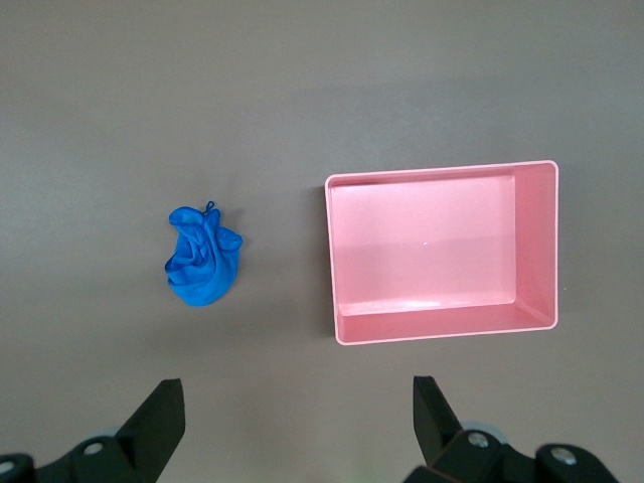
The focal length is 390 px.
From the camera, how far is the spot at pixel (131, 322)? I need it in mm. Return JSON.
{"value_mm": 652}
From the camera, how far is the spot at pixel (523, 444)? I need it in mm. Return JSON.
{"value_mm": 689}
From the camera, how far is the spot at pixel (83, 208)? I need it in mm. Return JSON.
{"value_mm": 625}
From the camera, how far is the spot at pixel (572, 154)? I need it in mm. Return JSON.
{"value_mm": 621}
From the camera, how far is the spot at pixel (487, 54)? I need it in mm. Return JSON.
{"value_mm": 599}
From the camera, how far is the spot at pixel (144, 37)? I need it in mm. Return JSON.
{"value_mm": 590}
From the camera, how far is the spot at pixel (593, 393)? I need it in mm. Return JSON.
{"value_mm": 678}
how far is the spot at pixel (487, 54) from the spot at pixel (523, 444) in real life
I need it in mm. Return JSON.
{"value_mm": 666}
